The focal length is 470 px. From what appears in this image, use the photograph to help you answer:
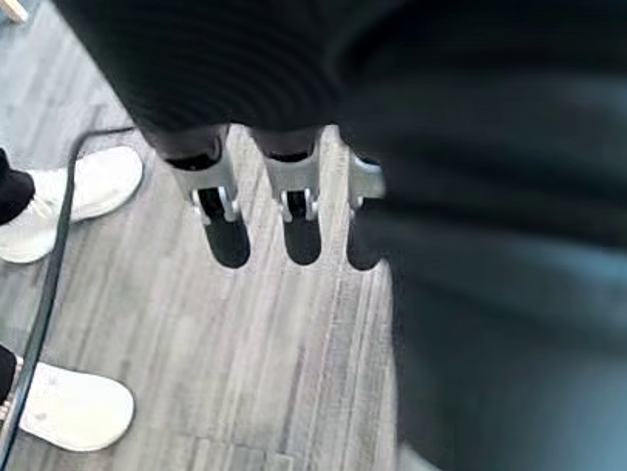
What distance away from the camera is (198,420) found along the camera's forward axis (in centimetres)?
62.2

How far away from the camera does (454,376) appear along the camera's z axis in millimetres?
66

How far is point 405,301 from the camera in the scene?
0.071m

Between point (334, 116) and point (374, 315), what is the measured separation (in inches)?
21.86

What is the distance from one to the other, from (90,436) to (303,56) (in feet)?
2.272

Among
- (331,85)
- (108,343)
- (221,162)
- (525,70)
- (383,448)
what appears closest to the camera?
(525,70)

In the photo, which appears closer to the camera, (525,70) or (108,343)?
(525,70)

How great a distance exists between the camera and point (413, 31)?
60mm

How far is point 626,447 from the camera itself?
0.201 ft

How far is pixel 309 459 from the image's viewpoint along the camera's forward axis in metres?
0.570

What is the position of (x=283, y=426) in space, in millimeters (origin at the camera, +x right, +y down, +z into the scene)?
(-40, 253, 592)

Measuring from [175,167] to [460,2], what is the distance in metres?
0.095

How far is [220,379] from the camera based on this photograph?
2.090 ft

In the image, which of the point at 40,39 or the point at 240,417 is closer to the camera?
the point at 240,417

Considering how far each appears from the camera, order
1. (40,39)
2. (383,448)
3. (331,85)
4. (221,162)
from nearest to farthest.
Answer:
(331,85) → (221,162) → (383,448) → (40,39)

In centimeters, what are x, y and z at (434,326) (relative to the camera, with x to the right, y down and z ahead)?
(1.8, 1.3, 6.6)

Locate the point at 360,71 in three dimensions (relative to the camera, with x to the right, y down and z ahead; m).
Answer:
(0.007, -0.022, 0.068)

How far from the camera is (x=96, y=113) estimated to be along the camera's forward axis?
0.933 meters

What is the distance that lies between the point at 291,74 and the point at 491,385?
0.055 metres

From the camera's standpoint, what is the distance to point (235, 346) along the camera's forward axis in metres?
0.650

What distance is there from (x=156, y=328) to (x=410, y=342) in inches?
26.75

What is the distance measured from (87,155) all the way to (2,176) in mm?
195
